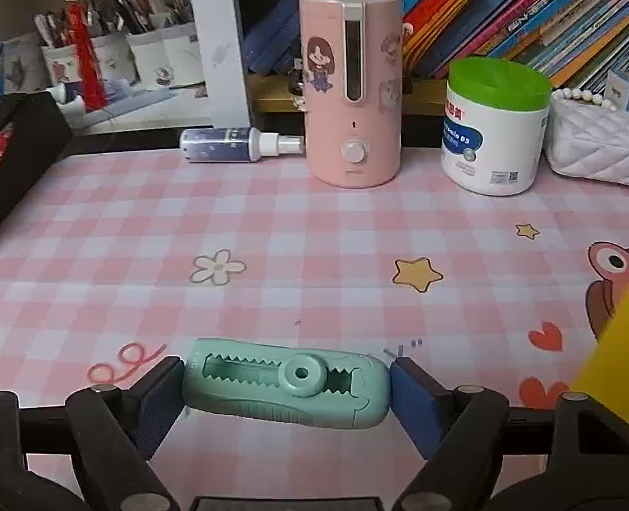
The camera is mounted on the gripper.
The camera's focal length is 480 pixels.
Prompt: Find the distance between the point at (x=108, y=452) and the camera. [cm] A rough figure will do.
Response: 7 cm

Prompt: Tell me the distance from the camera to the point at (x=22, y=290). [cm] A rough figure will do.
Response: 33 cm

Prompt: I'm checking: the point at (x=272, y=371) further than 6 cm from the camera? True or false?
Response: true

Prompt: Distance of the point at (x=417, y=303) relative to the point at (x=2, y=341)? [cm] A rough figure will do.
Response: 30 cm

